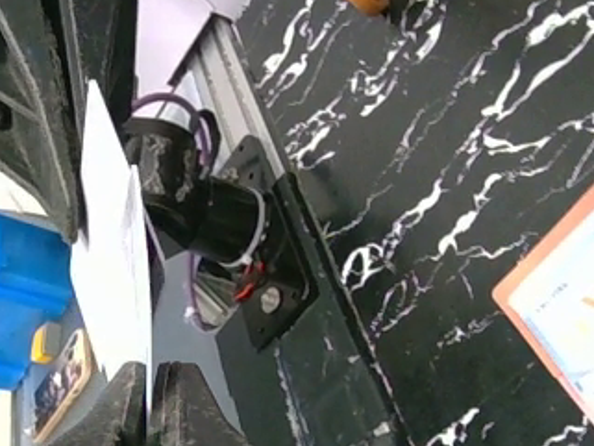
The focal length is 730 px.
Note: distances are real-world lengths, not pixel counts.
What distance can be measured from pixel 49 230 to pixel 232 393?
1.543 ft

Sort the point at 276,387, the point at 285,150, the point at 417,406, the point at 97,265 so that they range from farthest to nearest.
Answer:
1. the point at 285,150
2. the point at 276,387
3. the point at 417,406
4. the point at 97,265

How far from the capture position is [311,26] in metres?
0.625

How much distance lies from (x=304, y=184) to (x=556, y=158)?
0.211m

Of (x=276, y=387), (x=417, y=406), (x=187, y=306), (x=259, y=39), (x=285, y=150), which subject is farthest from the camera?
(x=259, y=39)

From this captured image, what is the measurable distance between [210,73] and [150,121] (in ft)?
0.917

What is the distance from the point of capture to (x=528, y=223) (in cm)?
38.6

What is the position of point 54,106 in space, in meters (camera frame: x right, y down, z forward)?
(-0.064, -0.031, 0.189)

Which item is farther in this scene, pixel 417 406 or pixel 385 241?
pixel 385 241

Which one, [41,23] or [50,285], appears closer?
[41,23]

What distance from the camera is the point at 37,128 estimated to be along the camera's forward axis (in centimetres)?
20.3

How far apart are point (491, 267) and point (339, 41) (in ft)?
0.847

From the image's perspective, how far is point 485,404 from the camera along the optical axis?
36.8cm

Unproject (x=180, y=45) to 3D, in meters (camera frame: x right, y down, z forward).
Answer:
(-0.128, -0.192, 0.801)

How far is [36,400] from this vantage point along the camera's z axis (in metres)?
0.866

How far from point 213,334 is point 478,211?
260 mm

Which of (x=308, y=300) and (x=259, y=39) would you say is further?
(x=259, y=39)

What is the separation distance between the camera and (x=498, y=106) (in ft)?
1.409

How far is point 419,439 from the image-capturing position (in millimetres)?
391

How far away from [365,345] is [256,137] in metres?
0.249

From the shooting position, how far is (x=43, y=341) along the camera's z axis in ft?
2.850

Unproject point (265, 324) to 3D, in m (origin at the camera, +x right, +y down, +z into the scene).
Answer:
(-0.024, 0.075, 0.532)

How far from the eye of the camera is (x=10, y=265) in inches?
32.87
